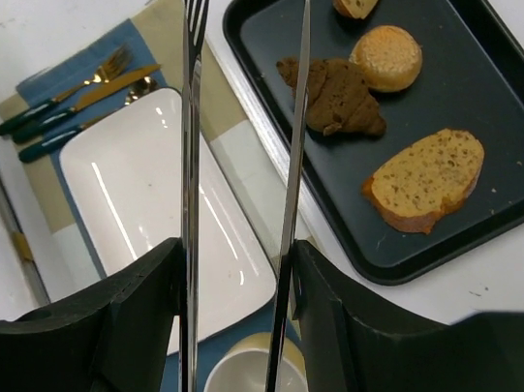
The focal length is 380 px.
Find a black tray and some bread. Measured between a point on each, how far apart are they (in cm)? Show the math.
Black tray: at (478, 85), depth: about 37.9 cm
Bread: at (429, 179), depth: about 35.4 cm
Difference in the image plane: about 11.5 cm
Depth difference = 37.9 - 35.4 = 2.5 cm
Straight-line distance = sqrt(difference in the image plane^2 + depth difference^2) = sqrt(11.5^2 + 2.5^2) = 11.8 cm
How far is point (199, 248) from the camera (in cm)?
38.7
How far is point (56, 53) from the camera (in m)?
0.453
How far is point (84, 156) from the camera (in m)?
0.417
